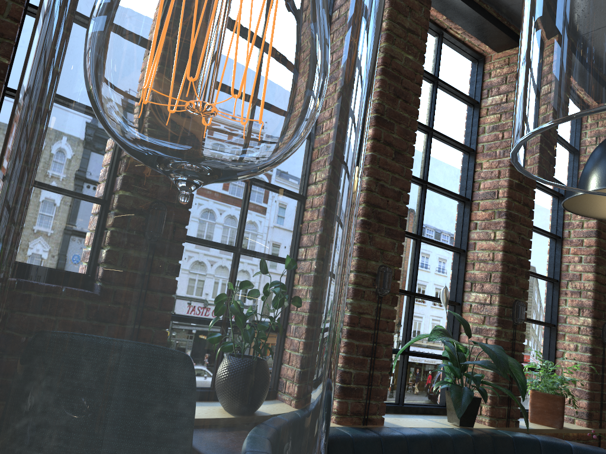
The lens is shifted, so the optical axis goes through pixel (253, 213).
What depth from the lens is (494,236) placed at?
3242 mm

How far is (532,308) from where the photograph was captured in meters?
3.86

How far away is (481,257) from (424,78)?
3.87 ft

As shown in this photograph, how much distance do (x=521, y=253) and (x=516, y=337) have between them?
519 millimetres

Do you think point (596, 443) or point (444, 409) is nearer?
point (444, 409)

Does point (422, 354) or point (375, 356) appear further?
point (422, 354)

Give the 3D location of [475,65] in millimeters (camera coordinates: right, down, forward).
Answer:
(1534, -1027, 3610)

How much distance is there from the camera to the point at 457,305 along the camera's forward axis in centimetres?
329

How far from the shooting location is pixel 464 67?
353cm

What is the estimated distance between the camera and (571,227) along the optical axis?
13.3ft

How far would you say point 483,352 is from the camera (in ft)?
10.2

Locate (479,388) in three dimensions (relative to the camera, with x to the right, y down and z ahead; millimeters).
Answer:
(1198, 924, 2758)

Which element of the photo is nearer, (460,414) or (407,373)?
(460,414)

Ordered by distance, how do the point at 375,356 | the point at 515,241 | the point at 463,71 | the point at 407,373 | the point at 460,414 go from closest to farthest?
1. the point at 375,356
2. the point at 460,414
3. the point at 407,373
4. the point at 515,241
5. the point at 463,71

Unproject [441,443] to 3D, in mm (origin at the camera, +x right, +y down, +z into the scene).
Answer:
(894, 1090, 2468)

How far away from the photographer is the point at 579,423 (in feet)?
12.1

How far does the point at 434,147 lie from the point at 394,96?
2.51 feet

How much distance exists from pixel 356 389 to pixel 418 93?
5.09ft

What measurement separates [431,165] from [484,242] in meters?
0.59

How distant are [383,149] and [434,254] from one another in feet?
3.23

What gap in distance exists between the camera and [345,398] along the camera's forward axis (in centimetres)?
237

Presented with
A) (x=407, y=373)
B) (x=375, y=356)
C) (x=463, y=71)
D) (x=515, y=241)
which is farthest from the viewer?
(x=463, y=71)

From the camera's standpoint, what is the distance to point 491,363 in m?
2.75
